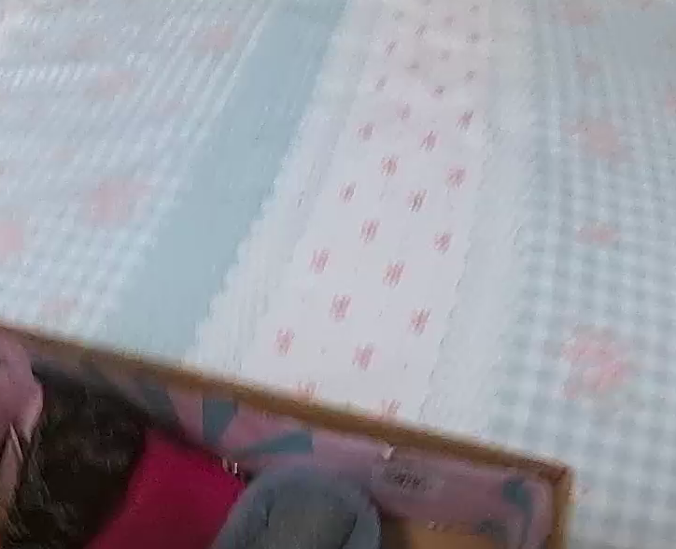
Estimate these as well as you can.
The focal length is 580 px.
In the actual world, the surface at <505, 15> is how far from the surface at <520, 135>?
About 17.6 cm, straight-line.
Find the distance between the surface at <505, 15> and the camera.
I'd say 48.9 cm.
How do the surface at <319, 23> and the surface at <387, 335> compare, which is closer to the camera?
That's the surface at <387, 335>.
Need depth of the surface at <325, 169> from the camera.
It's 39.0 cm away.
